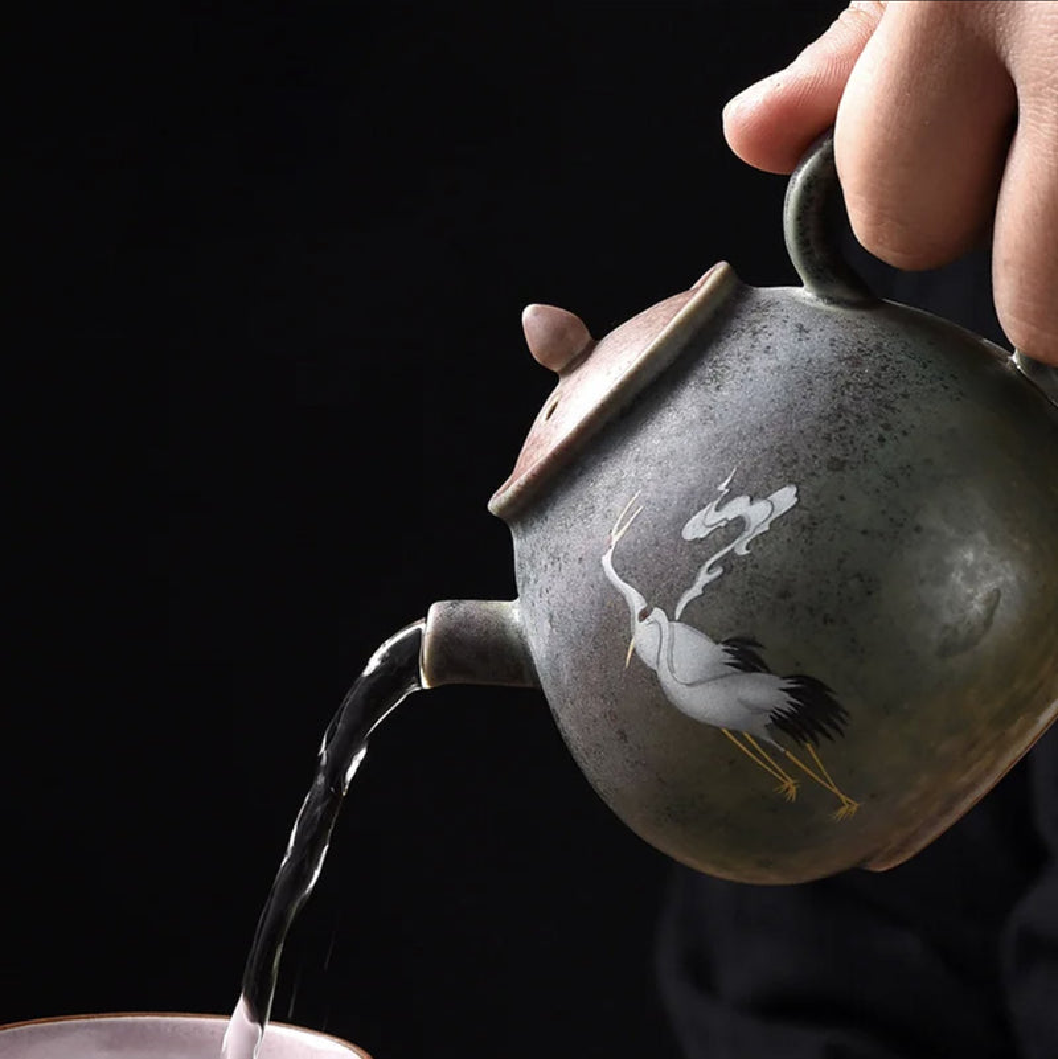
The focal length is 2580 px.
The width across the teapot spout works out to 0.5 inches.
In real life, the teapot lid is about 1.7 inches long.
